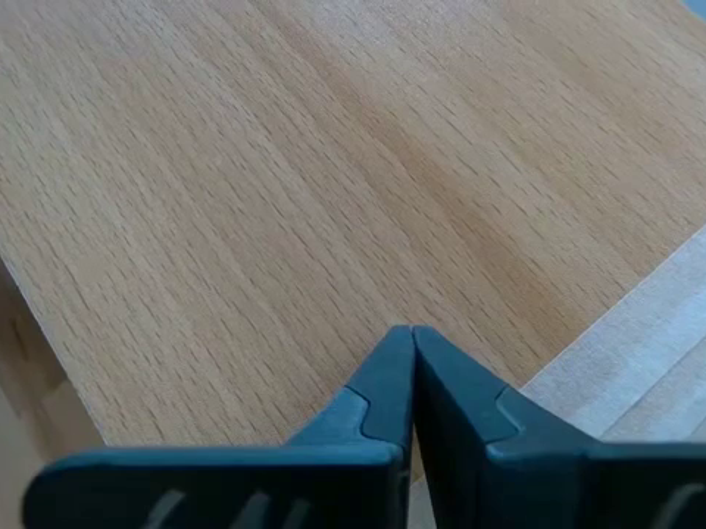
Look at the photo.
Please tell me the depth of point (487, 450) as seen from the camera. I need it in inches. 2.3 in
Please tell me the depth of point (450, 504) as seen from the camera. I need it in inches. 2.9 in
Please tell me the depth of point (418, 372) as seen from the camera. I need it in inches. 3.4 in
